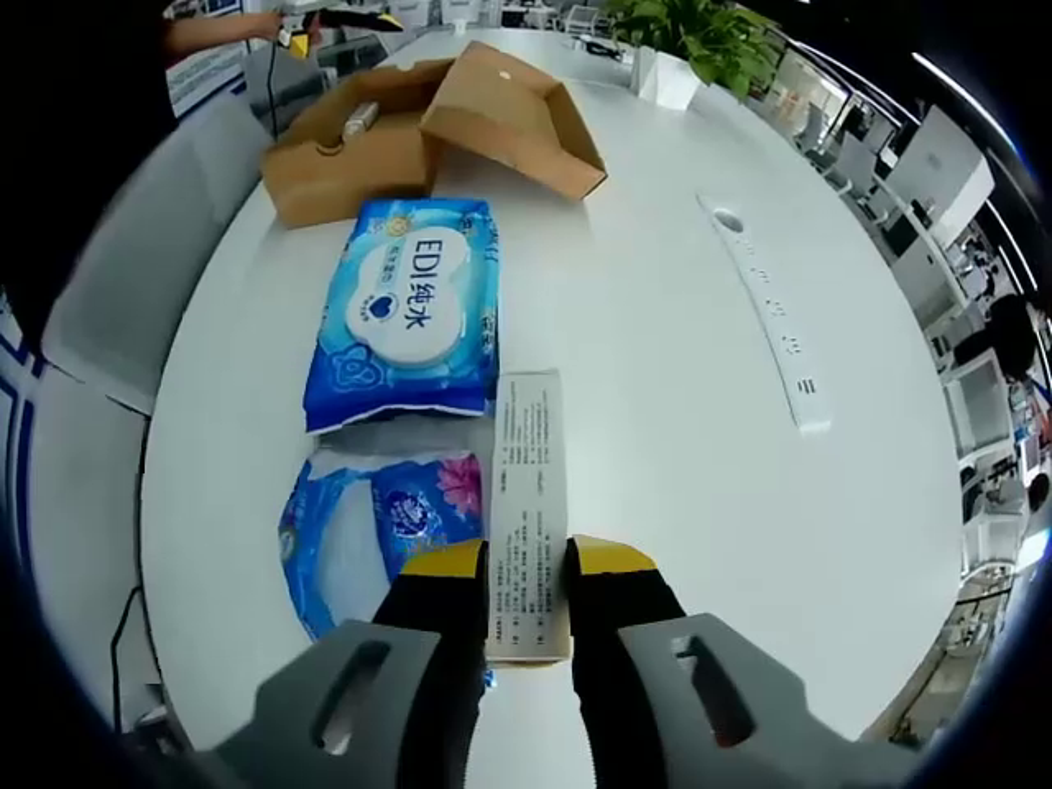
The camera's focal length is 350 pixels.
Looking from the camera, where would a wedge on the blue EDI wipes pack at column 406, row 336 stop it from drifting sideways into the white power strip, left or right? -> Right
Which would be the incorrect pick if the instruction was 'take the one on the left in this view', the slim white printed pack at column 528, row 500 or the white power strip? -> The white power strip
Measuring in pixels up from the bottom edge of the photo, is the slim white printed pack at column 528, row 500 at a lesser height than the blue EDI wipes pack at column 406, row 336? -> Yes
